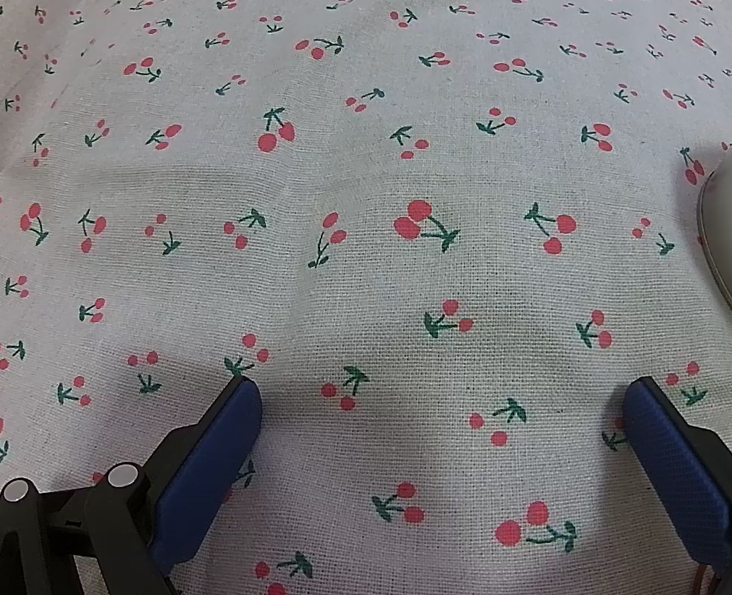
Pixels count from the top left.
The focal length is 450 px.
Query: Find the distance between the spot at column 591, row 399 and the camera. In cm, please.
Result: 9.7 centimetres
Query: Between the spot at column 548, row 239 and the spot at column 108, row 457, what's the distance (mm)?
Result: 135 millimetres
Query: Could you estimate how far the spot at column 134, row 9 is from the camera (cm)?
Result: 19.1 centimetres
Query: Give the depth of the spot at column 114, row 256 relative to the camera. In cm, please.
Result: 13.3 centimetres
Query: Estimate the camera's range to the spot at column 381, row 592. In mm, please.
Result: 85 millimetres
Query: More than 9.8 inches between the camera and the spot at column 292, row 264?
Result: Nope
